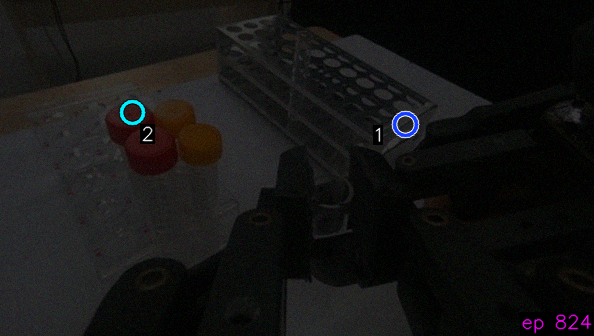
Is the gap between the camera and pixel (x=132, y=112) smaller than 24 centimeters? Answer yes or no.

yes

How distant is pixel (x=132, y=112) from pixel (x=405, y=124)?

approx. 21.3 centimeters

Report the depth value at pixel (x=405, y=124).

approx. 26.7 centimeters

